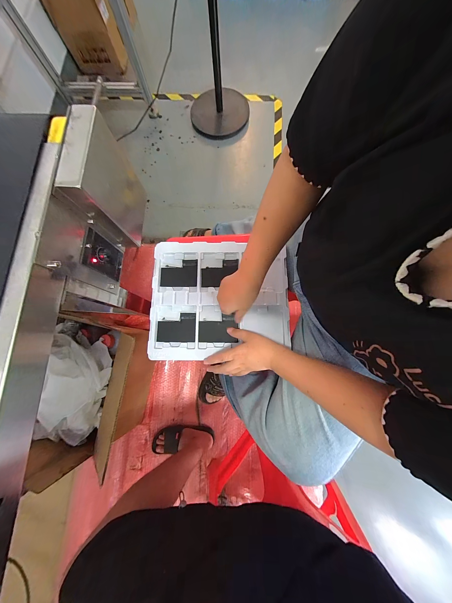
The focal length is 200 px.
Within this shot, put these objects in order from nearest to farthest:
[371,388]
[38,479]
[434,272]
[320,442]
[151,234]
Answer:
[434,272] → [371,388] → [320,442] → [38,479] → [151,234]

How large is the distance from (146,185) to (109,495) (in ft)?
4.69

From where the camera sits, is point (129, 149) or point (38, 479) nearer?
point (38, 479)

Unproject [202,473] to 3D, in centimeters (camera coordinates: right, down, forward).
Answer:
(-9.6, 70.7, 83.7)

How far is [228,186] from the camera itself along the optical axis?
110.5 centimetres

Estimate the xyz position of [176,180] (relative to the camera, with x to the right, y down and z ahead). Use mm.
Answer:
(-272, -670, 1129)

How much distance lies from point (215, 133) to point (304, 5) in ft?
4.08

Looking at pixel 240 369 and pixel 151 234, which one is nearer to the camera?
pixel 240 369

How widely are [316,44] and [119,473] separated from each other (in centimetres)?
314.2

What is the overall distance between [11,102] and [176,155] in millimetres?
753

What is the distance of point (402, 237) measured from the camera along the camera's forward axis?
148mm

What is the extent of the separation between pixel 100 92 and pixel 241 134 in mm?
809

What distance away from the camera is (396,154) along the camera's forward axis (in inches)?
5.06

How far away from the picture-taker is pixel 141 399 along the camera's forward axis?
30.15 inches

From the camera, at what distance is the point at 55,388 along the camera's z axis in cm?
55.7

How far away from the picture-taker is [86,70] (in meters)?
1.28

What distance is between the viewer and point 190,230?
1021mm

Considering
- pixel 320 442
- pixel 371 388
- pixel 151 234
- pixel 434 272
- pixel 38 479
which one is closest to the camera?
pixel 434 272

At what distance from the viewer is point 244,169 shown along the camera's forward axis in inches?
44.24

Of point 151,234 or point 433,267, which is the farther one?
point 151,234

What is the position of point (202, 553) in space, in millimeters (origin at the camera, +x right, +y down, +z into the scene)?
(-41, 437, 353)

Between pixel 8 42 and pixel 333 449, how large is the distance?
6.037 feet

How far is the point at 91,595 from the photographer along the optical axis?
34.7 cm
